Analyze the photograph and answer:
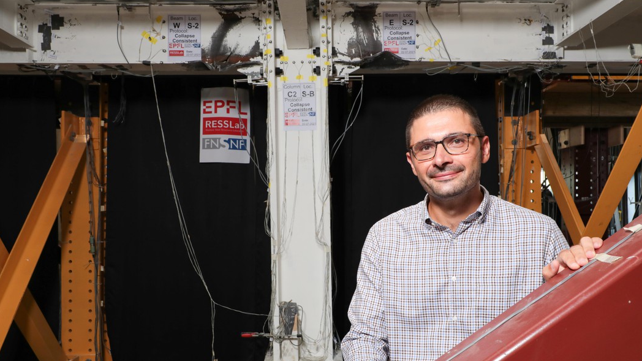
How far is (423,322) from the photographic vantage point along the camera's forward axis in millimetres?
1304

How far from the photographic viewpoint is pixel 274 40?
2.77 m

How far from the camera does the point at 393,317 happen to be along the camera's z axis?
52.3 inches

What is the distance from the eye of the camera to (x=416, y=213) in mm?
1420

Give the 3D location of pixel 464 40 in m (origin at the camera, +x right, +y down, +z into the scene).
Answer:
(0.82, -0.80, 2.77)

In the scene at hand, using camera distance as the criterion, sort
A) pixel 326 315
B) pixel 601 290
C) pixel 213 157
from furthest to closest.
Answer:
1. pixel 213 157
2. pixel 326 315
3. pixel 601 290

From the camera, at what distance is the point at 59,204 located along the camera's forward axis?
9.67 ft

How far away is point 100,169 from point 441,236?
8.90 ft

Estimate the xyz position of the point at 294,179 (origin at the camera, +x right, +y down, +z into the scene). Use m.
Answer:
(-0.15, -0.01, 2.76)

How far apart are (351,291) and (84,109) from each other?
218 centimetres

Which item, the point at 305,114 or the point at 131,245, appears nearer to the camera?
the point at 305,114

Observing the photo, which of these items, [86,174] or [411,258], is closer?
[411,258]

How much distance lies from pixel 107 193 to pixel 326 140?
5.07 feet

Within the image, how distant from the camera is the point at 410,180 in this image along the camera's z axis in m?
3.20

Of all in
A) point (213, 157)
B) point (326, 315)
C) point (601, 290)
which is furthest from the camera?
point (213, 157)

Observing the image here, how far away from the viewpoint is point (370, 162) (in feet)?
10.5

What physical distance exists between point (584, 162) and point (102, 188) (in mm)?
4003

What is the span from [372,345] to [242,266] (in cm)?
206

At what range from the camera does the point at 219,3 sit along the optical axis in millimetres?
2790

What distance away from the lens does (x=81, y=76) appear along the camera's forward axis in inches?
120

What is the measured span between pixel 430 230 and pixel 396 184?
185 centimetres

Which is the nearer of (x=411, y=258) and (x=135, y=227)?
(x=411, y=258)

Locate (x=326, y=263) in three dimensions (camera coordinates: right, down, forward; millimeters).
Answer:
(33, 464, 2749)
